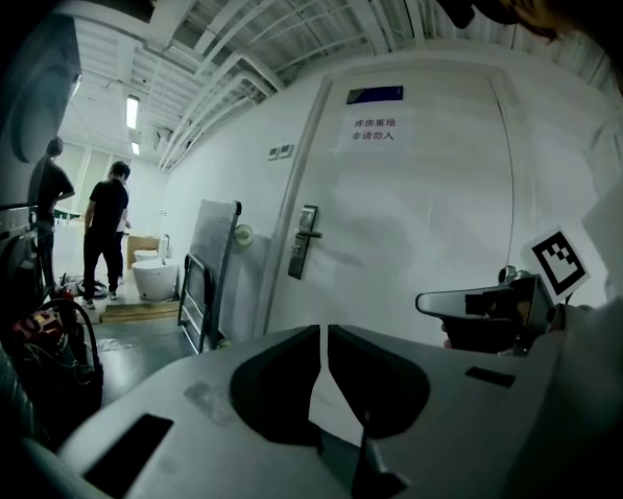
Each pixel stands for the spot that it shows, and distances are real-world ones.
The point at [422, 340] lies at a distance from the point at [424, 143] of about 718 millimeters.
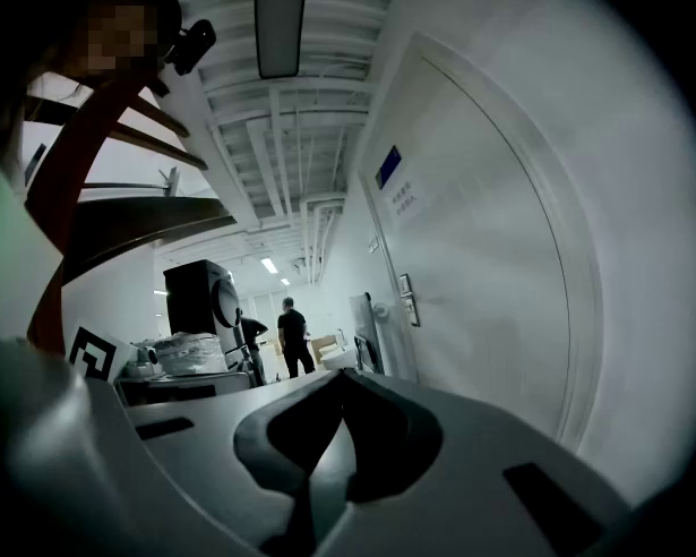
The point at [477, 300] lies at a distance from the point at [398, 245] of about 567 millimeters.
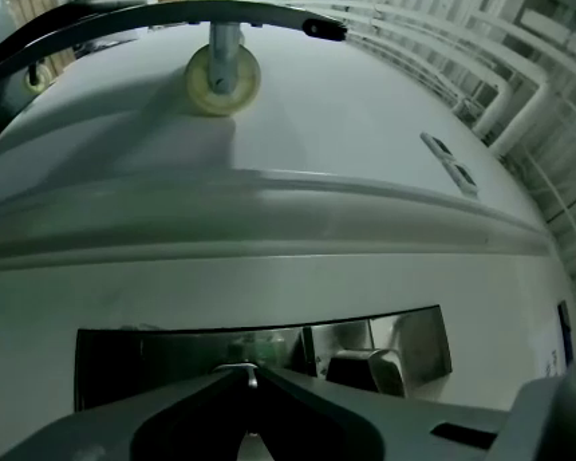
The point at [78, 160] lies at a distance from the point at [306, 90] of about 514 millimeters.
